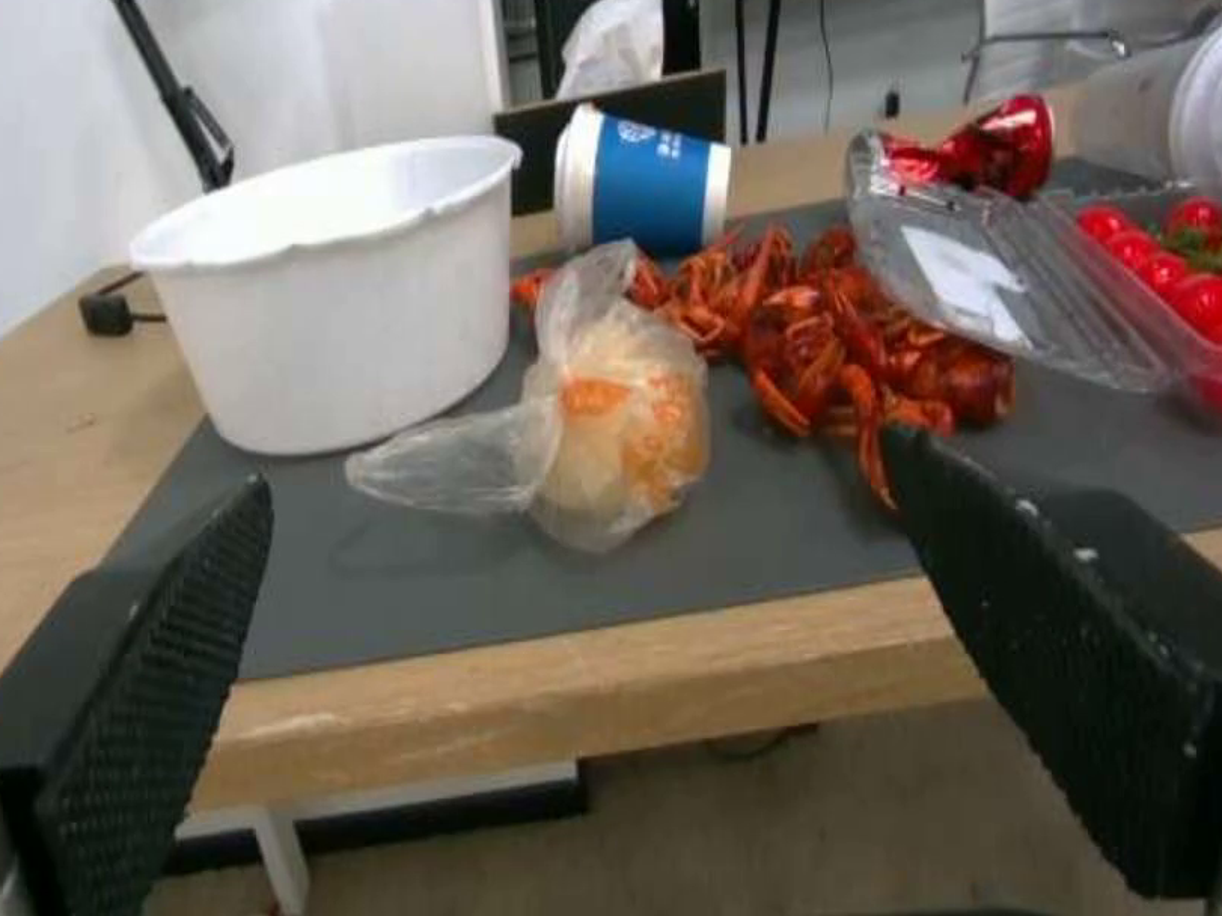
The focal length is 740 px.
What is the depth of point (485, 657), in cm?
26.1
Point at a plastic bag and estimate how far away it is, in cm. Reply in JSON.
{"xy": [601, 443], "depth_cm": 27.7}
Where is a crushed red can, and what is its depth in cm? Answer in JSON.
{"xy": [999, 149], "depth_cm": 51.3}
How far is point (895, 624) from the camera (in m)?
0.237
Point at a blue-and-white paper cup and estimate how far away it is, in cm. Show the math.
Location: (632, 180)
Opposite edges: (556, 175), (726, 187)
Span in the image = sqrt((726 - 556)^2 + (187 - 175)^2) = 170 px
Real span ≈ 12.1 cm
Depth = focal length * real span / span in the image = 740 * 12.1 / 170 = 52.7 cm
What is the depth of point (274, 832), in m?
1.066
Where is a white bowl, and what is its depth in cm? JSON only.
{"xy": [336, 285], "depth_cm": 35.2}
